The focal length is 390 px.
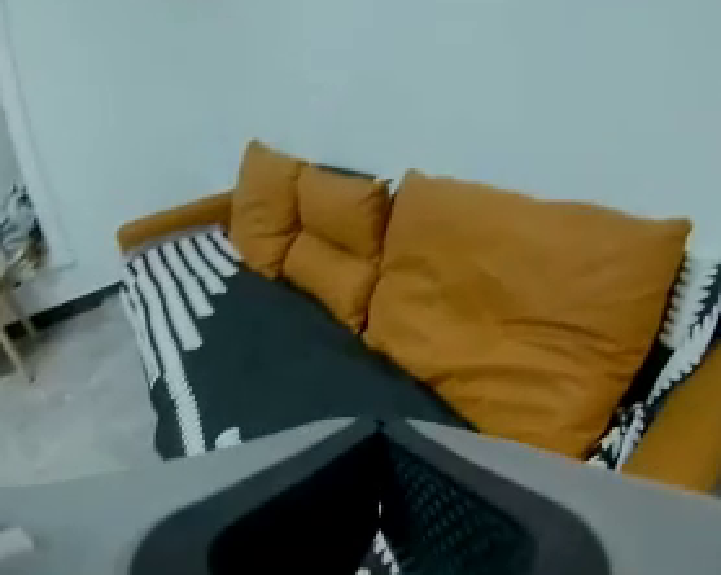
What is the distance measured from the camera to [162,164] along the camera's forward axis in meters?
1.819

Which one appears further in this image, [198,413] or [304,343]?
[304,343]

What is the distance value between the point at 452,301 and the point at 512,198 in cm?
18.8

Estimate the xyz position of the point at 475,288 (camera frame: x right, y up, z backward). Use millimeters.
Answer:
(172, -4, -570)

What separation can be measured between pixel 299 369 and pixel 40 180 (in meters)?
1.728

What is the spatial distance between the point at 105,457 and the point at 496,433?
1177 mm

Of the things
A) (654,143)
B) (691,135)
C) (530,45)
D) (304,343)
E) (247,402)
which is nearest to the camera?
(691,135)

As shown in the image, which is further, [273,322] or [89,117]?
[89,117]

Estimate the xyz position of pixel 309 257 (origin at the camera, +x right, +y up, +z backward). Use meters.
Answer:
(-0.132, 0.076, -1.009)

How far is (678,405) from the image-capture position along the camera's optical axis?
0.405 meters

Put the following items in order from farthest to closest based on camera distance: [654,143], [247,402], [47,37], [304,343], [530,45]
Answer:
[47,37]
[304,343]
[247,402]
[530,45]
[654,143]

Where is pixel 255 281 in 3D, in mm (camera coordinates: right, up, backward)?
(-304, 15, -1123)

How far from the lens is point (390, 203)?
32.13 inches

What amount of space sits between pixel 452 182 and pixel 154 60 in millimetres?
1758

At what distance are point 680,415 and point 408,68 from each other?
76.6 cm

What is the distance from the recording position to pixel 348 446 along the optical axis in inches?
4.01

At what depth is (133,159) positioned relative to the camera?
5.704 ft

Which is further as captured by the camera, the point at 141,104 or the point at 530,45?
the point at 141,104

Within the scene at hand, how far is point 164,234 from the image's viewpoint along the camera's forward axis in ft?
4.577

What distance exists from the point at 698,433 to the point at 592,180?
1.266 ft

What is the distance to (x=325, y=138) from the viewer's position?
108.0 centimetres

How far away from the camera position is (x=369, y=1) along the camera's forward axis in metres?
0.725

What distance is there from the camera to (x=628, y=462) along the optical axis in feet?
1.267
